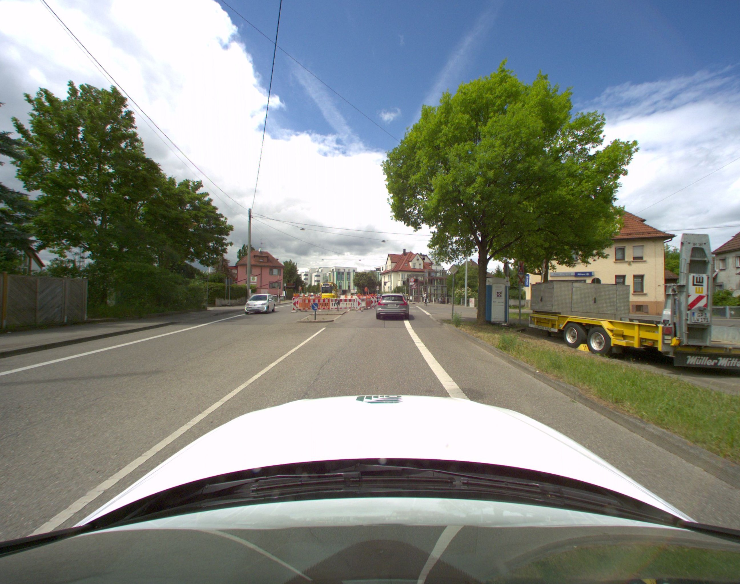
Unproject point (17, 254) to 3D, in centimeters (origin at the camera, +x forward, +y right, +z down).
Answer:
(1014, -1310, -129)

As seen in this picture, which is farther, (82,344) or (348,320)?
(348,320)

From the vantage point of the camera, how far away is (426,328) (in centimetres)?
1154

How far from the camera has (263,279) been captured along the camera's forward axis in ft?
195

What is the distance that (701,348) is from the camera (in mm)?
5668

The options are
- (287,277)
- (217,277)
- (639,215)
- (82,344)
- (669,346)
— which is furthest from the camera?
(287,277)

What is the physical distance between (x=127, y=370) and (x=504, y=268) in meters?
13.1

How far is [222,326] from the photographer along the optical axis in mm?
13098

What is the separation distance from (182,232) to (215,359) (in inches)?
550

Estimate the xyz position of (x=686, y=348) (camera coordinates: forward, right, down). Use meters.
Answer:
(5.66, 6.37, 1.17)

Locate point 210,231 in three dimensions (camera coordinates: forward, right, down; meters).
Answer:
(21.76, -12.91, -4.53)

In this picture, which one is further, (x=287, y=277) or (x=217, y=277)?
(x=287, y=277)

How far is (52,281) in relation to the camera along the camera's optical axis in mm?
10741

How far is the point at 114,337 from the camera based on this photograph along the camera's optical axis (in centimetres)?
985

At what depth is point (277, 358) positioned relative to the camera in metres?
6.35

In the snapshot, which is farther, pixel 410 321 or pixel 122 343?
pixel 410 321

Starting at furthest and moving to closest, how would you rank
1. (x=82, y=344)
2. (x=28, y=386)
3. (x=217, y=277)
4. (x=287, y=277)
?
(x=287, y=277) > (x=217, y=277) > (x=82, y=344) > (x=28, y=386)

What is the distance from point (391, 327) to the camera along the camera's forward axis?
11754mm

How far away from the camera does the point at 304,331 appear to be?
11.0 meters

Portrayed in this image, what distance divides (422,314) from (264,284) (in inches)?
1934

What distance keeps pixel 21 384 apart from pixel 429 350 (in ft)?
26.0

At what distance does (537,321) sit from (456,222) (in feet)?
16.2

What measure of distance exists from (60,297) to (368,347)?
42.1ft
